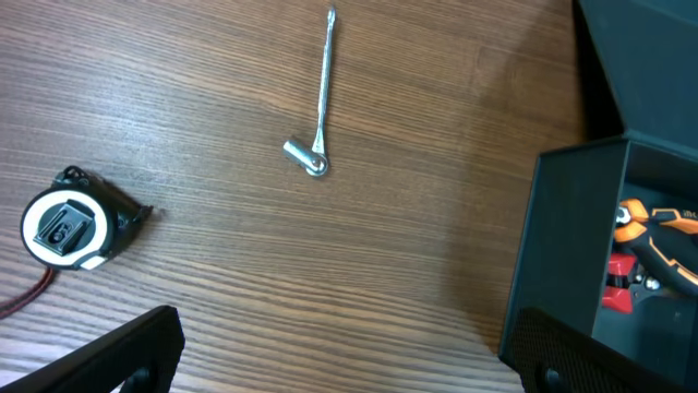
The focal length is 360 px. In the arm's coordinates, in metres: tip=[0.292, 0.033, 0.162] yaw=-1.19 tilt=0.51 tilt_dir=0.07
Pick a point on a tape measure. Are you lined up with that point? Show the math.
Tape measure: at (67, 227)
Spot straight below the gripper: (308, 247)
Error right in the image ≈ -0.147 m
Error up in the image ≈ 0.017 m
Image right, in the arm's axes = (cos(yaw), sin(yaw)) = (cos(-1.19), sin(-1.19)) = (0.372, -0.928)
Image up, in the arm's axes = (-sin(yaw), cos(yaw)) = (0.928, 0.372)
Move = error right · image right + error up · image up = -0.147 · (0.372, -0.928) + 0.017 · (0.928, 0.372) = (-0.039, 0.143) m
Target = tip + move = (0.292, 0.033) + (-0.039, 0.143) = (0.253, 0.176) m
Distance to move = √((-0.039)² + 0.143²) = 0.148 m
Lined up (within 0.02 m)? 0.148 ≥ 0.02, so no
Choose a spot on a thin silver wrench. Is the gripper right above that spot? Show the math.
Thin silver wrench: at (325, 88)
Spot straight below the gripper: (308, 247)
Error right in the image ≈ 0.011 m
Error up in the image ≈ 0.121 m
Image right, in the arm's axes = (cos(yaw), sin(yaw)) = (cos(-1.19), sin(-1.19)) = (0.372, -0.928)
Image up, in the arm's axes = (-sin(yaw), cos(yaw)) = (0.928, 0.372)
Move = error right · image right + error up · image up = 0.011 · (0.372, -0.928) + 0.121 · (0.928, 0.372) = (0.116, 0.035) m
Target = tip + move = (0.292, 0.033) + (0.116, 0.035) = (0.408, 0.068) m
Distance to move = √(0.116² + 0.035²) = 0.121 m
Lined up (within 0.02 m)? 0.121 ≥ 0.02, so no
